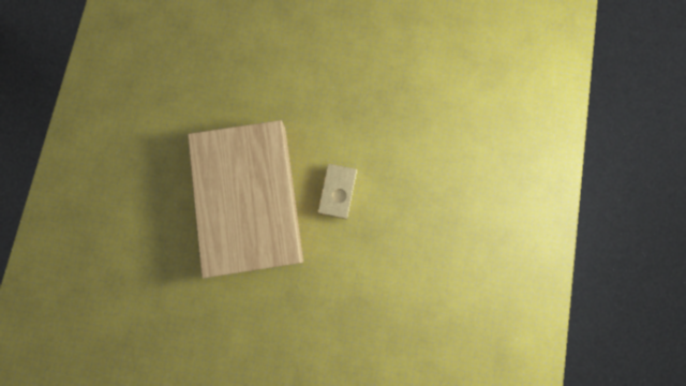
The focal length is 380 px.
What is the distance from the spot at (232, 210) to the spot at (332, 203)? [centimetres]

14.1

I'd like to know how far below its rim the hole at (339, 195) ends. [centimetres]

0.7

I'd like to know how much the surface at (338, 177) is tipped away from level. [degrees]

0

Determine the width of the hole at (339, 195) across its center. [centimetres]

2.1

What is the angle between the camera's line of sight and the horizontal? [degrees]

82

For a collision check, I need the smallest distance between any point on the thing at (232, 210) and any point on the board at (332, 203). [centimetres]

3.2

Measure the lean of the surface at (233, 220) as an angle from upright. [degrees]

90

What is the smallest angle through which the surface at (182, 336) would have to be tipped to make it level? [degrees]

0

